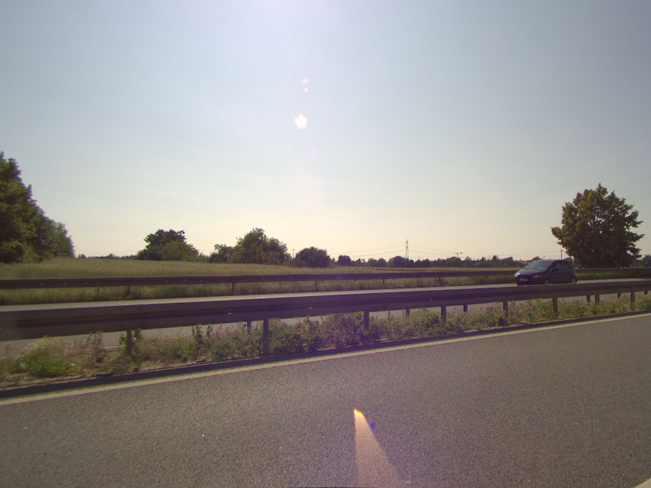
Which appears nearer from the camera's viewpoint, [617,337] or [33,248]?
[617,337]

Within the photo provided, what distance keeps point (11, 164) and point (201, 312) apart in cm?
2467

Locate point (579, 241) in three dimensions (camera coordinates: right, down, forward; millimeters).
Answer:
(23999, -214, 37394)

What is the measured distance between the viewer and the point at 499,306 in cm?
1042

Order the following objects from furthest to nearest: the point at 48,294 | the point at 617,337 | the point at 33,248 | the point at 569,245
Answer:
the point at 33,248 → the point at 569,245 → the point at 48,294 → the point at 617,337

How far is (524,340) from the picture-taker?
6.59 m

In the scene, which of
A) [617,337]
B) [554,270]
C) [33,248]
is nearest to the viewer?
[617,337]

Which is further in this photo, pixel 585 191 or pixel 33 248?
pixel 33 248

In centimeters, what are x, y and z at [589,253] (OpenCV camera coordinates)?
(2419, 89, 3624)

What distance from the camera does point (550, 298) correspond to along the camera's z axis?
34.2 ft

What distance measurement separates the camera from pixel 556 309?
9858mm

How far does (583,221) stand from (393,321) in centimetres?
3720

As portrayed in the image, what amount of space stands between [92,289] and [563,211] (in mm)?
40908

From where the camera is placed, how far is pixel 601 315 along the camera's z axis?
9126mm

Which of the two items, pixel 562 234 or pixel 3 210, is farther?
pixel 562 234

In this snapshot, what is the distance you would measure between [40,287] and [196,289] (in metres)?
5.39

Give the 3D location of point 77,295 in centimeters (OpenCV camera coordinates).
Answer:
(-865, 172, 1414)

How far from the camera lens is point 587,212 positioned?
37280 millimetres

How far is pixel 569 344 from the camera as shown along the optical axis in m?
6.35

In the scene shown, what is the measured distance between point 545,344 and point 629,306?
7.07 m

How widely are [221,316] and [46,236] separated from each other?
5593cm

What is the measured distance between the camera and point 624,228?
3748cm

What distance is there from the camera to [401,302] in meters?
7.52
